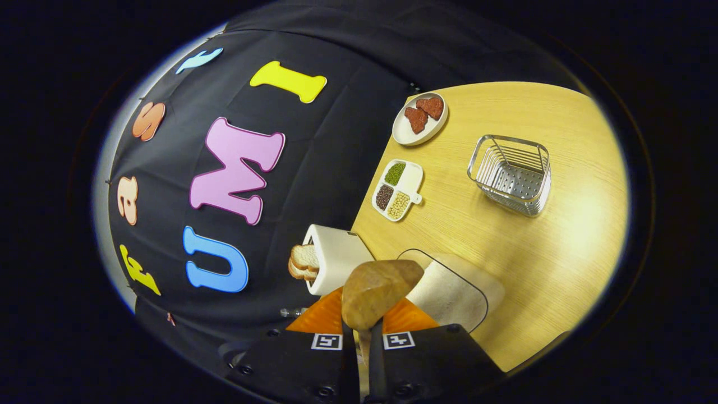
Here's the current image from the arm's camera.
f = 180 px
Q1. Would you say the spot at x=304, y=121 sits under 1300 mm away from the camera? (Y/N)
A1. Y

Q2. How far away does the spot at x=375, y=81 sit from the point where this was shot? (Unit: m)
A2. Around 0.640 m

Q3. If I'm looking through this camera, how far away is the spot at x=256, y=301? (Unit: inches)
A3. Around 23.4 in

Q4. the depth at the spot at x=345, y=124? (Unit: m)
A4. Around 0.631 m

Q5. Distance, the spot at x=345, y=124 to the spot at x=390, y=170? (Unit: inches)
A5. Around 11.9 in

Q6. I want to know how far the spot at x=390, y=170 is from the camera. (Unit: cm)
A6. Around 51.9 cm

